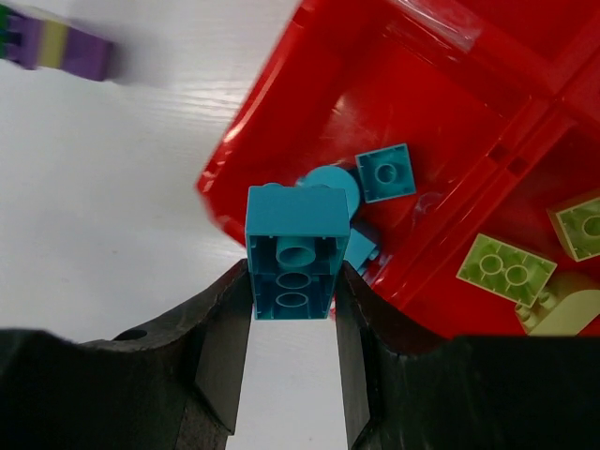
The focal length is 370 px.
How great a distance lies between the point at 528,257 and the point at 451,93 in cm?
10.9

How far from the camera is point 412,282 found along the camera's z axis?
0.18m

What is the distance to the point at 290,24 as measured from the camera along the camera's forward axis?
172 millimetres

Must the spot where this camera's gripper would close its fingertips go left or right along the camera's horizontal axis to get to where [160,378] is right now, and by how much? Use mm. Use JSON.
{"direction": "left", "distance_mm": 17}

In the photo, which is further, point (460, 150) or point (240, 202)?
point (240, 202)

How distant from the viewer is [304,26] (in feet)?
0.56

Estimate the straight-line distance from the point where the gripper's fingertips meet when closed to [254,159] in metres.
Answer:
0.10

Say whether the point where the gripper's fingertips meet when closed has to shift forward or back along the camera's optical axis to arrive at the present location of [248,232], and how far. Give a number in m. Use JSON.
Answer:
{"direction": "back", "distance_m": 0.036}

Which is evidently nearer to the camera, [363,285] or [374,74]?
[363,285]

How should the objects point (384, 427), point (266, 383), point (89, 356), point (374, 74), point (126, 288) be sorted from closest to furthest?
1. point (89, 356)
2. point (384, 427)
3. point (374, 74)
4. point (266, 383)
5. point (126, 288)

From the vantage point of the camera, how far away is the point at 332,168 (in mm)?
228

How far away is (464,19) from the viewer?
0.14 meters

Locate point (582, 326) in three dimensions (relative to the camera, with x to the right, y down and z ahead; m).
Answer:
(0.154, 0.058, 0.204)

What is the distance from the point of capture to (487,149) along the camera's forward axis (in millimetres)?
163

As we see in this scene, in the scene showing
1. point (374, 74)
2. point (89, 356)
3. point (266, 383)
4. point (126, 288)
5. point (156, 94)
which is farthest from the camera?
point (126, 288)

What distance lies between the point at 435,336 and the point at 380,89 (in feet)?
0.65

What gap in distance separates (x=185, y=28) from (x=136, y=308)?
0.25 m

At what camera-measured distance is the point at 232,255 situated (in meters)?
0.30

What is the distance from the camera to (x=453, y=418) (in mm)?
36

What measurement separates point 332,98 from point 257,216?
0.16 metres

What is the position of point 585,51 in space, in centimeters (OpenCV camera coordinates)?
(10.4, -6.5, 13.7)

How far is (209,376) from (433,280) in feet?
0.67

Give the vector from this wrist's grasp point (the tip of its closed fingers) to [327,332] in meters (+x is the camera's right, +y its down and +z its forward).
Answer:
(0.021, 0.068, 0.141)

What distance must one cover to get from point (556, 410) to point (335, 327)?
0.27 meters

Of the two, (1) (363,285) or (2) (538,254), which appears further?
(2) (538,254)

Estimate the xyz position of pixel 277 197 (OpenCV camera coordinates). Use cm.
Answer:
(-1.0, -0.8, 11.9)

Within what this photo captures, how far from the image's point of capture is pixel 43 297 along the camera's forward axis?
37.9 cm
